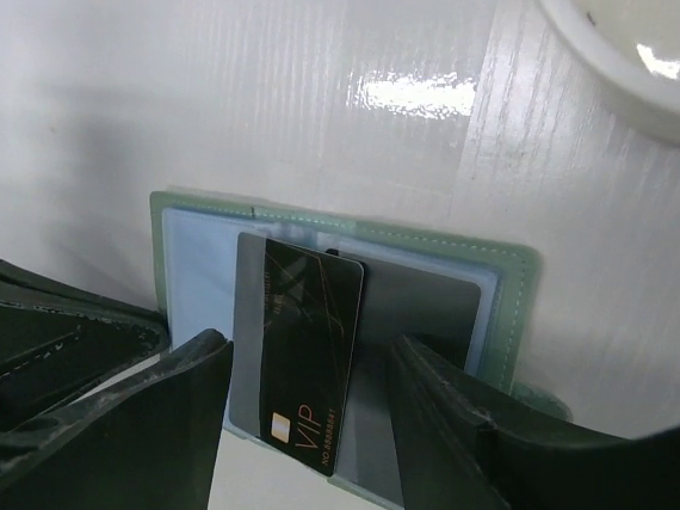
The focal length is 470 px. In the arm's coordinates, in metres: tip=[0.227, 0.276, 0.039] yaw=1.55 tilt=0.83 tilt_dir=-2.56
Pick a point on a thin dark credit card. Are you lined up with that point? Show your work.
Thin dark credit card: at (313, 287)
Going straight down, the gripper lands at: (336, 326)
Offset right in the image ~ -0.010 m
Offset up in the image ~ 0.013 m
Image right, in the arm's axes = (cos(yaw), sin(yaw)) = (cos(1.55), sin(1.55)) = (0.021, 1.000)
Image up, in the arm's axes = (-sin(yaw), cos(yaw)) = (-1.000, 0.021)
Move = offset right * image right + offset up * image up = -0.010 * (0.021, 1.000) + 0.013 * (-1.000, 0.021) = (-0.013, -0.010) m
Goal = tip + move = (0.227, 0.276) + (-0.013, -0.010) = (0.214, 0.266) m
Length of the move = sqrt((-0.013)**2 + (-0.010)**2) = 0.016 m
Lined up (within 0.02 m)? 0.016 < 0.02, so yes
